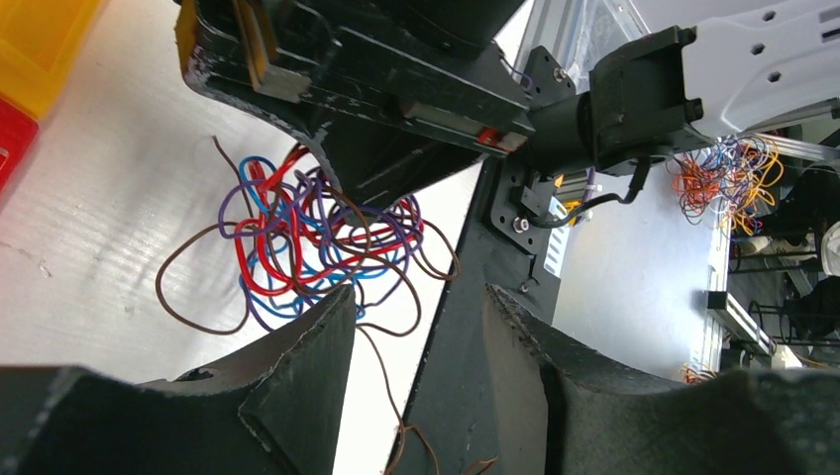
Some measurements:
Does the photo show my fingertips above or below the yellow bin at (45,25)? below
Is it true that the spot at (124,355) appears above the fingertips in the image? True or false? false
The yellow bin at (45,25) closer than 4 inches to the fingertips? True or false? false
